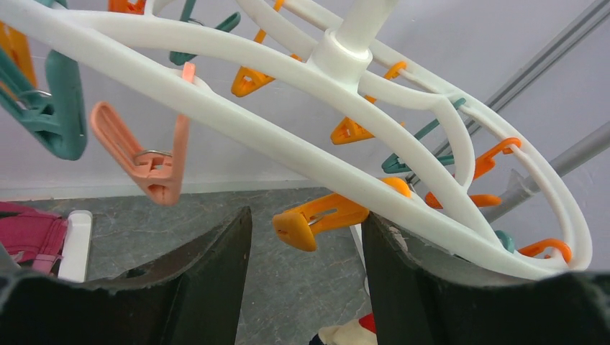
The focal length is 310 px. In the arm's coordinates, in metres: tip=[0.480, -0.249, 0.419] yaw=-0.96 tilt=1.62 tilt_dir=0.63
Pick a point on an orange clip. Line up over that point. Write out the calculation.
Orange clip: pixel (346, 213)
Spot straight below the gripper: below the image
Gap right in the image ≈ 0.009 m
Gap up in the image ≈ -0.013 m (measured in the arm's xy plane; from this camera angle, the point appears above the landing spot)
Image right, in the arm's axes = (cos(yaw), sin(yaw)) = (cos(-0.96), sin(-0.96)) = (0.574, -0.819)
Image up, in the arm's axes = (-sin(yaw), cos(yaw)) = (0.819, 0.574)
Move = gap right × image right + gap up × image up = 0.009 × (0.574, -0.819) + (-0.013) × (0.819, 0.574) = (-0.005, -0.015) m
Goal = tip + move = (0.480, -0.249) + (-0.005, -0.015) = (0.475, -0.264) m
Distance to move = √((-0.005)² + (-0.015)²) = 0.016 m
Lined up already (within 0.02 m)? 0.016 < 0.02, so yes
